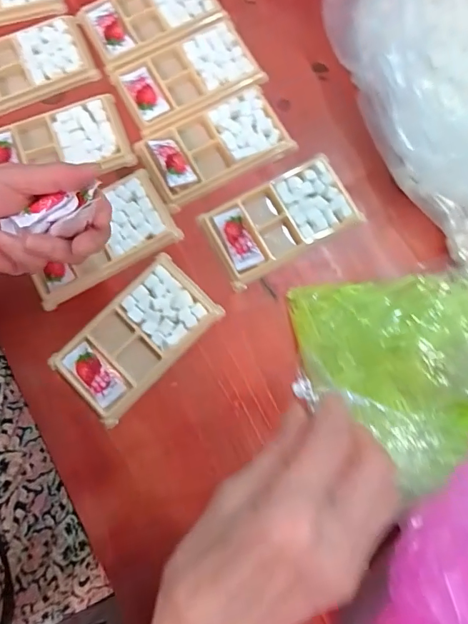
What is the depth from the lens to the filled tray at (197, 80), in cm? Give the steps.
Edges: (128, 109), (246, 45)
Actual size parallel to the image plane ≈ 13.3 cm
Size in the image = sqrt((246 - 128)^2 + (109 - 45)^2) = 134 px
Focal length ≈ 440 px
Depth = focal length * actual size / size in the image = 440 * 13.3 / 134 = 43.7 cm
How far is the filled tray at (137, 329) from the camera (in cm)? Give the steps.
Edges: (79, 395), (194, 281)
Actual size parallel to the image plane ≈ 14.1 cm
Size in the image = sqrt((194 - 79)^2 + (395 - 281)^2) = 162 px
Depth = focal length * actual size / size in the image = 440 * 14.1 / 162 = 38.3 cm
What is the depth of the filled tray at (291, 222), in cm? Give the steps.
Edges: (218, 255), (346, 189)
Actual size parallel to the image plane ≈ 13.1 cm
Size in the image = sqrt((346 - 218)^2 + (255 - 189)^2) = 144 px
Depth = focal length * actual size / size in the image = 440 * 13.1 / 144 = 40.0 cm
